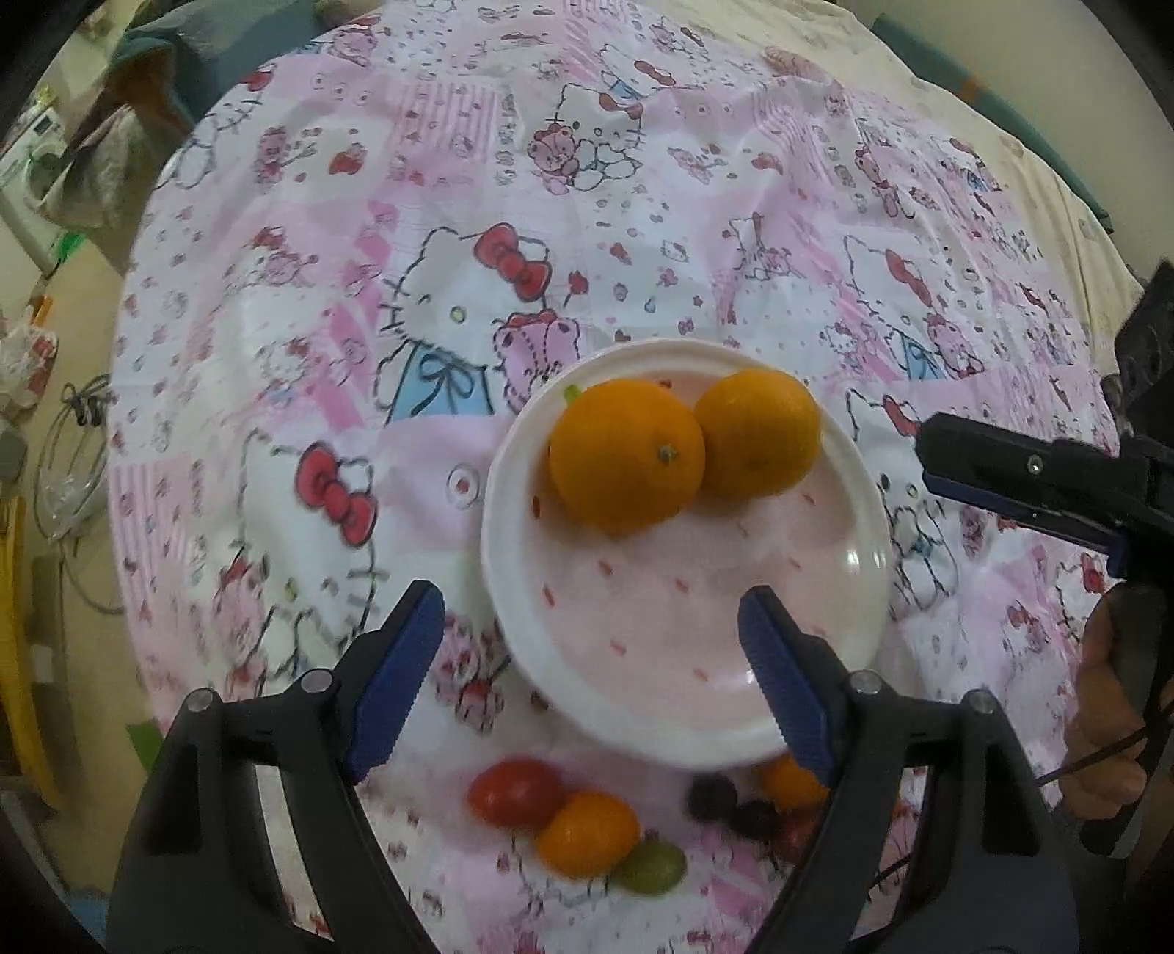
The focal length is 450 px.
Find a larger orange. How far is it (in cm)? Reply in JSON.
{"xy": [625, 445], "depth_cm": 16.3}
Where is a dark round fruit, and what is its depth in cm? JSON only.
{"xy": [711, 793], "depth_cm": 16.4}
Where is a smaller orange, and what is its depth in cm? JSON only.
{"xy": [593, 833], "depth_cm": 13.0}
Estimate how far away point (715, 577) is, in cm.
20.3
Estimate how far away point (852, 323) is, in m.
0.260
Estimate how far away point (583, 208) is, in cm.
25.5
